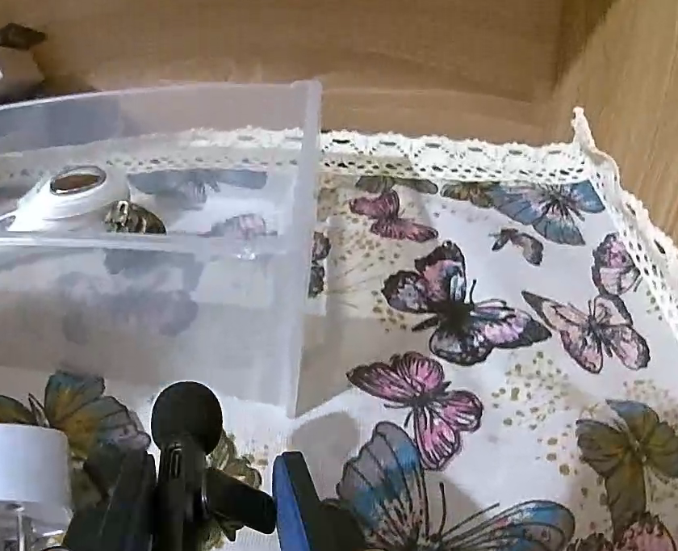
> Who's farther from the camera here, the point at [57, 176] or the point at [579, 174]?
the point at [579, 174]
> Tell me the distance from the viewpoint to the point at [249, 314]. Answer in inches. Roughly is fine.
6 inches
> Of the point at [194, 144] and the point at [89, 242], which sits deeper in the scene?
the point at [194, 144]
> From the camera, how far is the point at [508, 157] (inches)? Roughly is fine.
14 inches
